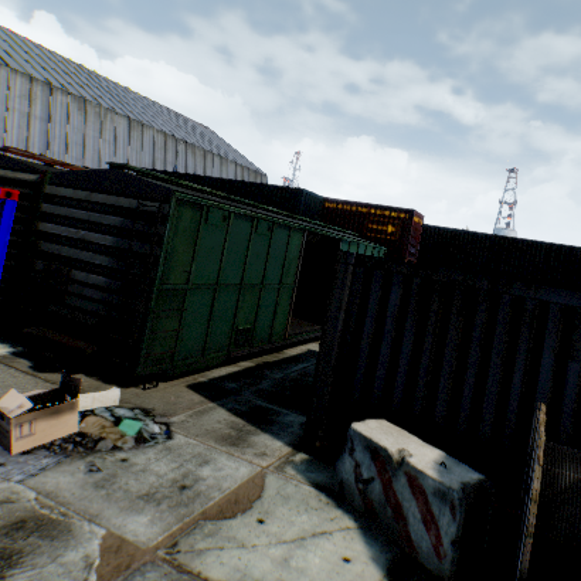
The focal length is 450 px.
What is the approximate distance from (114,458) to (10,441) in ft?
3.69

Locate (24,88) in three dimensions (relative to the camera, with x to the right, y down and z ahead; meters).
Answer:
(-18.42, -14.49, 33.41)

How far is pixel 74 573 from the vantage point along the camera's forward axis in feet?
14.3

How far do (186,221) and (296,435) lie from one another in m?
4.17

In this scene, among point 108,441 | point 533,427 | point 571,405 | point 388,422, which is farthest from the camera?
point 108,441

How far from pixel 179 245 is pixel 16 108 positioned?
105 ft

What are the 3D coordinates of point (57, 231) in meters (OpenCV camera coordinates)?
(-4.38, -1.22, 9.39)

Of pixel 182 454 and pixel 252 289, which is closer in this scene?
pixel 182 454

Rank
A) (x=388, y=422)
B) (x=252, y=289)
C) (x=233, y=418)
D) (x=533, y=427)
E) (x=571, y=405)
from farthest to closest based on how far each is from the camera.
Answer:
(x=252, y=289)
(x=233, y=418)
(x=388, y=422)
(x=571, y=405)
(x=533, y=427)

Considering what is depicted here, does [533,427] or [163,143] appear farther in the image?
[163,143]

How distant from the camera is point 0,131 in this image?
106 feet

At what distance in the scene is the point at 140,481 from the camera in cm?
582

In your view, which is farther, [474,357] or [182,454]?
[182,454]

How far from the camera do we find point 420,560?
491 centimetres

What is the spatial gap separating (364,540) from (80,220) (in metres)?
7.44

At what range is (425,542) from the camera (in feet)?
15.9

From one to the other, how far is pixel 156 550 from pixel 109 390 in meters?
3.47

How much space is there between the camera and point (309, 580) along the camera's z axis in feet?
14.8

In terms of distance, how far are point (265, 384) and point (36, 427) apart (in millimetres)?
4540

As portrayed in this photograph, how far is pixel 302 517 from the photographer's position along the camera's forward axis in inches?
215

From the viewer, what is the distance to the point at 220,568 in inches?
180

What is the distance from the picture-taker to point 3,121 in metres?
32.3

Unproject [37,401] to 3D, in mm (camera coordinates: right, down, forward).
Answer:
(-3156, 1350, 6595)
